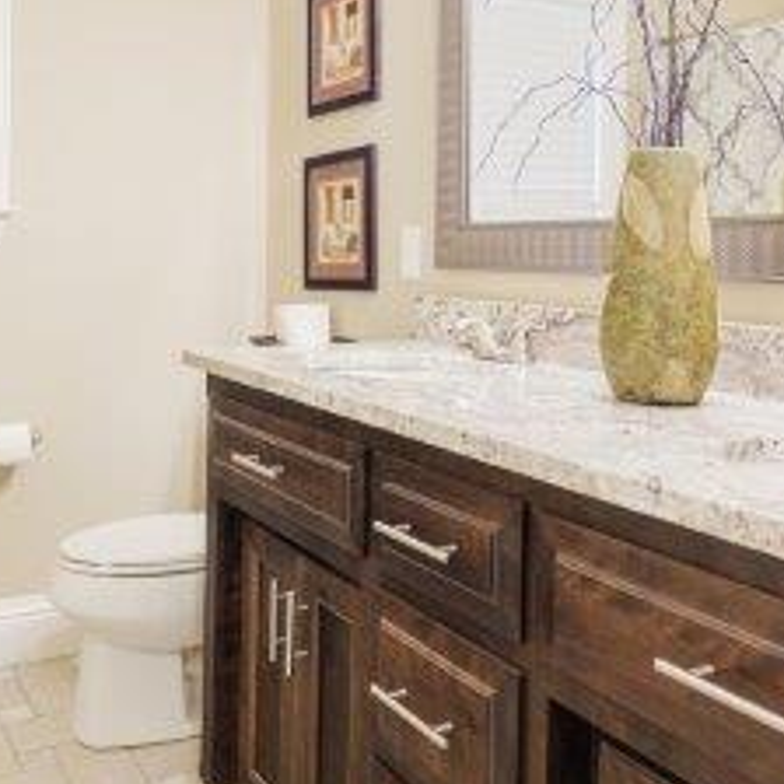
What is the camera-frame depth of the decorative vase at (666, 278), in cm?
138.1
